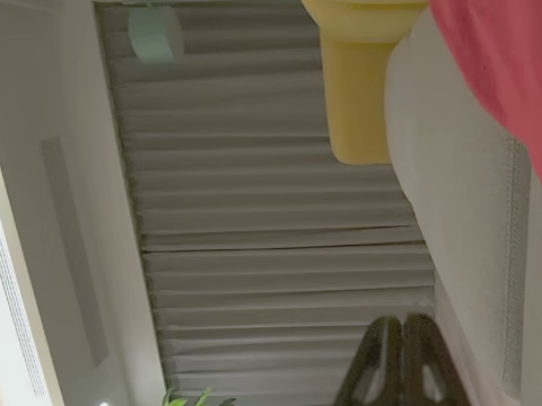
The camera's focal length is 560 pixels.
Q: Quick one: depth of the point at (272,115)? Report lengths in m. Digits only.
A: 3.723
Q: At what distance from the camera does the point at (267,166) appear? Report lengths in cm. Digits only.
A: 380.0
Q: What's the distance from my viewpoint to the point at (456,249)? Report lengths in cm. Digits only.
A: 74.5
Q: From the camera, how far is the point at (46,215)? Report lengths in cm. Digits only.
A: 356.6
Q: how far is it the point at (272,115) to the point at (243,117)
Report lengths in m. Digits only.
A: 0.185
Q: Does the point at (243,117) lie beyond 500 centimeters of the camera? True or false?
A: false
